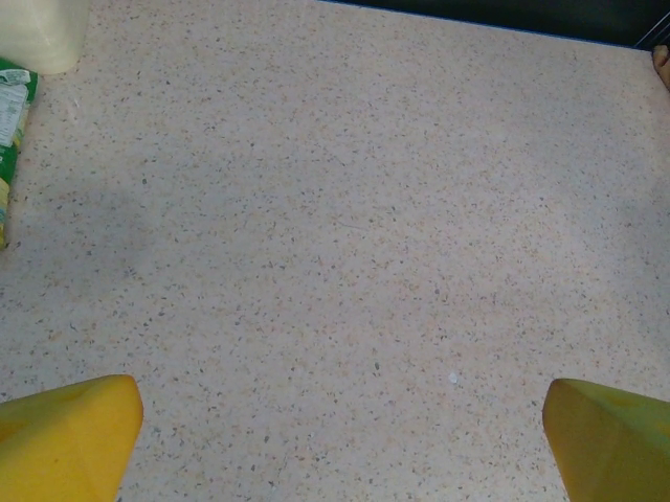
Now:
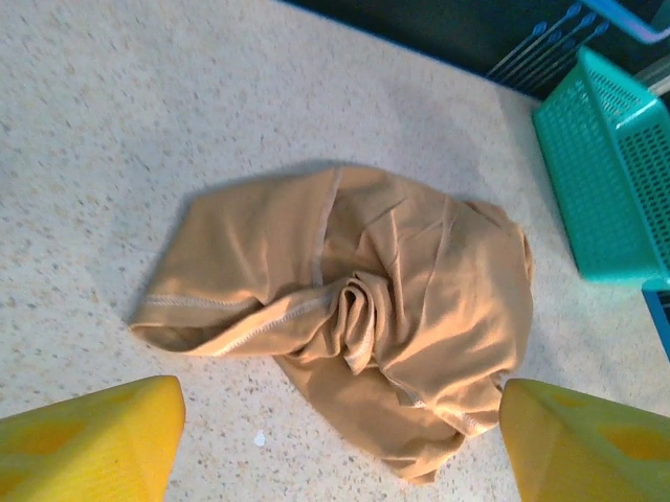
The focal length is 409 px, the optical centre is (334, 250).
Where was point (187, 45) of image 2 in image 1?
[359, 66]
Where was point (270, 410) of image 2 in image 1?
[458, 354]
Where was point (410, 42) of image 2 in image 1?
[548, 27]
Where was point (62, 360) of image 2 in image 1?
[305, 305]
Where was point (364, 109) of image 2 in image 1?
[511, 96]
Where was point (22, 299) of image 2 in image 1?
[276, 262]
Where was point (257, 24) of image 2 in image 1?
[409, 39]
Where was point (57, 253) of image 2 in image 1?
[292, 230]
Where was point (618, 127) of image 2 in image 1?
out of view
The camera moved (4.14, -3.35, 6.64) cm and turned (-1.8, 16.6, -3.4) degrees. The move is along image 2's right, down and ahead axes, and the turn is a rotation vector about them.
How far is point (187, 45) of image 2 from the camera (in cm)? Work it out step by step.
Same point in image 1: (359, 66)
Lens distortion: small
With the camera's turn undone = (359, 66) rotated by (1.8, -16.6, 3.4) degrees = (250, 44)
Parallax in x = 250 - 187 = 63 px
Pixels from centre = 250 - 334 = -84 px
Depth = (focal length * move right - pixels from centre * move ahead) / parallax = (409 * 4.14 - (-84) * 6.64) / 63 = (1693.26 - (-557.76)) / 63 = 2251.02 / 63 = 35.7 cm
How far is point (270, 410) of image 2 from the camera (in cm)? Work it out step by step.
Same point in image 1: (458, 354)
Lens distortion: small
With the camera's turn undone = (458, 354) rotated by (1.8, -16.6, 3.4) degrees = (330, 340)
Parallax in y = 340 - 410 = -70 px
Pixels from centre = 340 - 250 = 90 px
Depth = (focal length * move down - pixels from centre * move ahead) / parallax = (409 * (-3.35) - 90 * 6.64) / (-70) = (-1370.15 - 597.6) / (-70) = -1967.75 / (-70) = 28.1 cm
